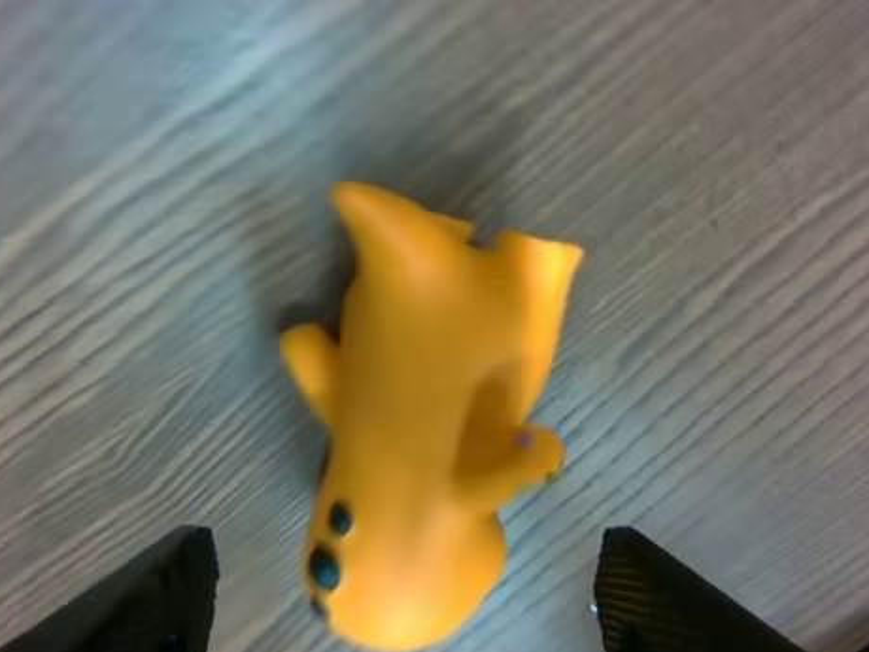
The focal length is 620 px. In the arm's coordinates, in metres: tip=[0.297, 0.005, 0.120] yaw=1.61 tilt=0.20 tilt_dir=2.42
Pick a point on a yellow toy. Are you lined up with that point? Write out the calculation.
Yellow toy: at (429, 454)
Going straight down, the gripper lands at: (356, 384)
Error right in the picture ≈ 0.018 m
Error up in the picture ≈ -0.015 m
Picture right, in the arm's axes = (cos(yaw), sin(yaw)) = (cos(1.61), sin(1.61)) = (-0.039, 0.999)
Picture up, in the arm's axes = (-sin(yaw), cos(yaw)) = (-0.999, -0.039)
Move = error right × picture right + error up × picture up = 0.018 × (-0.039, 0.999) + (-0.015) × (-0.999, -0.039) = (0.014, 0.019) m
Goal = tip + move = (0.297, 0.005) + (0.014, 0.019) = (0.311, 0.024) m
Length of the move = √(0.014² + 0.019²) = 0.024 m
Lined up (within 0.02 m)? 0.024 ≥ 0.02, so no
